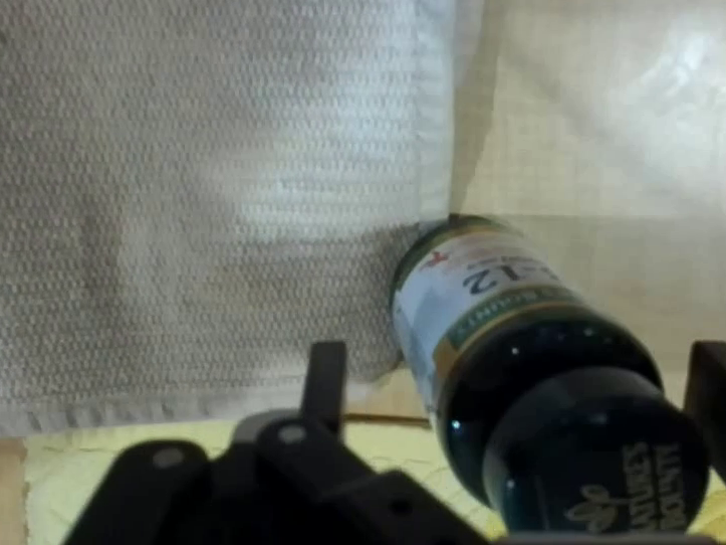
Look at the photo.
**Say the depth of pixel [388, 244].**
Around 22.5 centimetres.

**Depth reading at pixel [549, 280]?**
Around 17.5 centimetres.

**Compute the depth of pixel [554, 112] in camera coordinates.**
Around 22.3 centimetres.

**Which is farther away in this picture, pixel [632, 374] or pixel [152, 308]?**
Pixel [152, 308].

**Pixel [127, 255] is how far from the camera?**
Around 22.8 centimetres.

